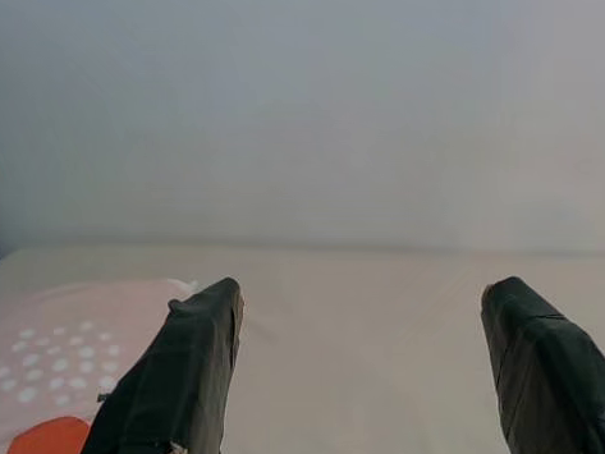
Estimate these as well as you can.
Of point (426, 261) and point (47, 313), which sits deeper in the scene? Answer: point (426, 261)
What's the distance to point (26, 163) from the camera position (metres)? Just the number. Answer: 0.898
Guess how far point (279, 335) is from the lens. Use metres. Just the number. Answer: 0.767
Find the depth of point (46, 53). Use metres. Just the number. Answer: 0.843
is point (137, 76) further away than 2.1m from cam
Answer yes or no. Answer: No
